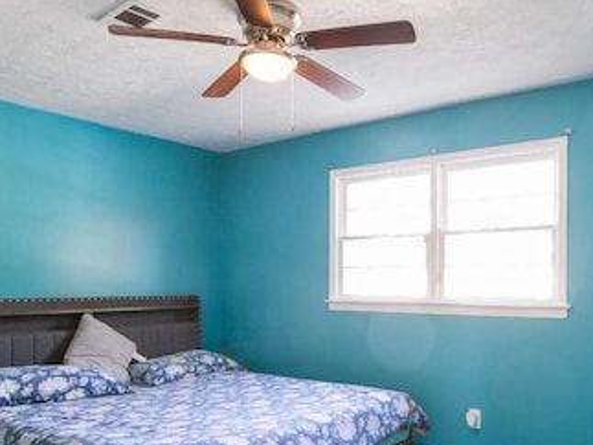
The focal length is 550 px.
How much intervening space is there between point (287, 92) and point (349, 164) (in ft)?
3.29

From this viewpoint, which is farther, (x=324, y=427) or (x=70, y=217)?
(x=70, y=217)

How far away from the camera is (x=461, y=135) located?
3956 millimetres

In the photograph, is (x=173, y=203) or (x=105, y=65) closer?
(x=105, y=65)

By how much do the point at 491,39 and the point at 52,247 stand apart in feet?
11.1

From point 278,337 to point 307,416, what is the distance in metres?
1.99

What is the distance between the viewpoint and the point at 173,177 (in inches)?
204

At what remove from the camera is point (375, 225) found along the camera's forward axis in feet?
14.7

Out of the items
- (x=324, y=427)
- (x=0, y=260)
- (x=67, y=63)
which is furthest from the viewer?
(x=0, y=260)

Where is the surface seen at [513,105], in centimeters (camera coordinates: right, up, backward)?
(148, 78, -373)

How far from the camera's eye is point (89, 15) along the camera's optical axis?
2.83 meters

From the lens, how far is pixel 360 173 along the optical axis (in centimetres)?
453

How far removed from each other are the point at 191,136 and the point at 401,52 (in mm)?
2433

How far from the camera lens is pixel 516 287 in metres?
3.63

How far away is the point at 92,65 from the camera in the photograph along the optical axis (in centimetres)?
345

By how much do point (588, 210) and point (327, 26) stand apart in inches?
77.2

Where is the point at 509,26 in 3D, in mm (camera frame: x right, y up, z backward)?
(1067, 964, -2771)

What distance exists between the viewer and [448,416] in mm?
3776

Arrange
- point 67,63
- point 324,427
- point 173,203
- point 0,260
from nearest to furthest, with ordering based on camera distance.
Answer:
1. point 324,427
2. point 67,63
3. point 0,260
4. point 173,203

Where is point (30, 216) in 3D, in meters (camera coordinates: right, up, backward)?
(-1.94, 0.03, -4.23)

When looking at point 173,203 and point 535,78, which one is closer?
point 535,78

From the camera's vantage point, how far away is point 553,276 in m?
3.46

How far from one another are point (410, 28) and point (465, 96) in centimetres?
178
